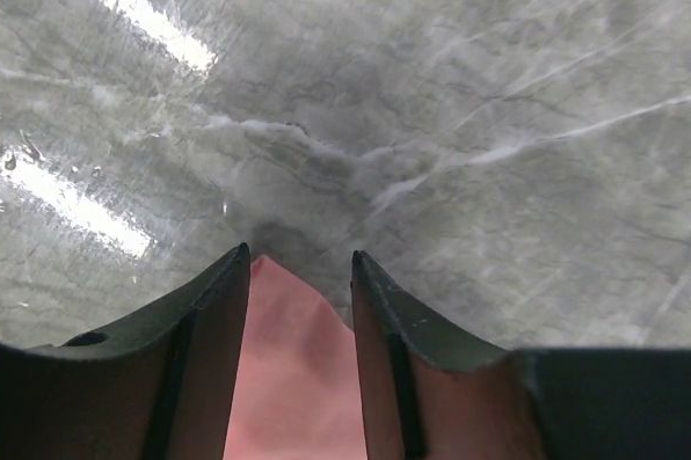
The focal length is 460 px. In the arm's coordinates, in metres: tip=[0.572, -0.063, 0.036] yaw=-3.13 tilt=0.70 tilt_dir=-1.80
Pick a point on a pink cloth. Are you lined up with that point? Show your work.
Pink cloth: pixel (295, 422)
Where the gripper would land if it went straight down: (294, 247)
Error right in the image ≈ -0.001 m
Error up in the image ≈ -0.071 m
Image right, in the arm's axes = (cos(yaw), sin(yaw)) = (cos(-3.13), sin(-3.13)) = (-1.000, -0.012)
Image up, in the arm's axes = (-sin(yaw), cos(yaw)) = (0.012, -1.000)
Move = error right * image right + error up * image up = -0.001 * (-1.000, -0.012) + (-0.071) * (0.012, -1.000) = (0.000, 0.071) m
Target = tip + move = (0.572, -0.063) + (0.000, 0.071) = (0.572, 0.008) m
Distance to move = sqrt(0.000^2 + 0.071^2) = 0.071 m
Lined up (within 0.02 m)? 0.071 >= 0.02, so no
